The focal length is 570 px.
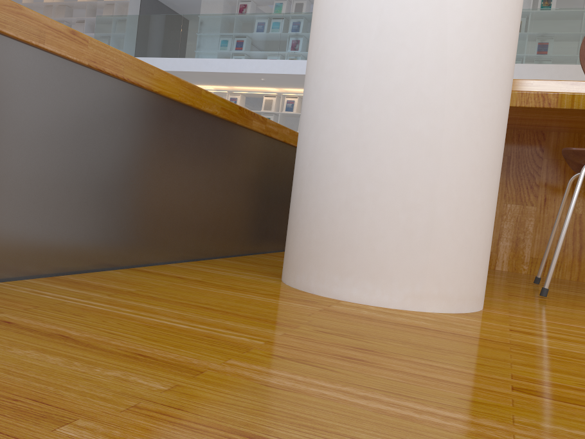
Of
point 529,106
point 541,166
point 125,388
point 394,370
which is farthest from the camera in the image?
point 541,166

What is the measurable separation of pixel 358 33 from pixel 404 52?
0.31ft

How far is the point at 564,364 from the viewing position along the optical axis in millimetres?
753

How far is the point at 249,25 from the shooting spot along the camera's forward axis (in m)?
9.19

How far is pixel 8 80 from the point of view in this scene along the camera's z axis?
32.6 inches

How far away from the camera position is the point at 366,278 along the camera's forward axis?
40.9 inches

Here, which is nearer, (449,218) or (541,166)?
(449,218)

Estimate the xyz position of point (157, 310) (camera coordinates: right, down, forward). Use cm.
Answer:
(-19, 13, 78)

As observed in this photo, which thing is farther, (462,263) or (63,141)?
(462,263)

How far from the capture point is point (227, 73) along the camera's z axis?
30.5 ft

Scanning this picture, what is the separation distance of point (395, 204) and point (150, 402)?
68 centimetres

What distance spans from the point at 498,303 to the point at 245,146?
0.78 m

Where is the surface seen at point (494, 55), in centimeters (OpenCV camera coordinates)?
(37, -30, 106)

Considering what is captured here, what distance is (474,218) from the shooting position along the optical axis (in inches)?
42.1

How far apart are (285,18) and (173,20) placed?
207 centimetres

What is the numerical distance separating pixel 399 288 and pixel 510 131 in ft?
4.80

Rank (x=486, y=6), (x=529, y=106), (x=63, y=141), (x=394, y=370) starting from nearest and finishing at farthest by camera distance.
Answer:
(x=394, y=370)
(x=63, y=141)
(x=486, y=6)
(x=529, y=106)

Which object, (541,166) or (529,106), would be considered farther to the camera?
(541,166)

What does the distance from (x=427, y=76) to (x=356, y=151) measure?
0.59 ft

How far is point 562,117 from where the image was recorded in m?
1.91

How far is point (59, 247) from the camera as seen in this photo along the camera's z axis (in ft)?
3.17

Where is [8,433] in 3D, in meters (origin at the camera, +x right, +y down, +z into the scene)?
(-0.18, 0.14, 0.36)

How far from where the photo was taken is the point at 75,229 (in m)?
1.00
